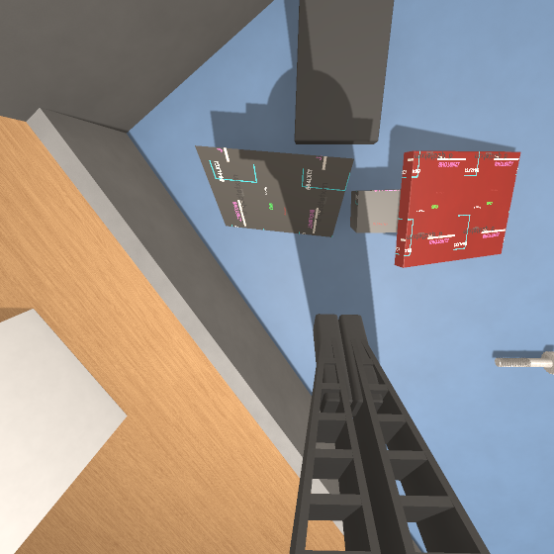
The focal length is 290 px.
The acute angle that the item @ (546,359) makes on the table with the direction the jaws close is 6°.
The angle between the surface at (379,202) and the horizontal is 0°.
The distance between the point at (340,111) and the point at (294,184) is 4 inches.
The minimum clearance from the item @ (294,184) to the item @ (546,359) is 11 inches.
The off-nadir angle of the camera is 18°.
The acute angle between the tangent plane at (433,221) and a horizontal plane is 26°.
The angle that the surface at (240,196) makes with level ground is 51°.
